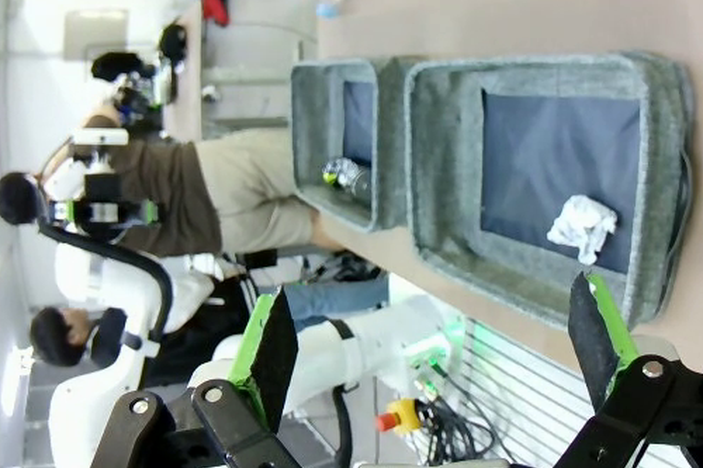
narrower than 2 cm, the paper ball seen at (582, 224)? no
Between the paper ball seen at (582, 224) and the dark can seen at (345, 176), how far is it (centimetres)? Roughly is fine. 43 cm
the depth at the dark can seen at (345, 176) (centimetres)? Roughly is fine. 78 cm
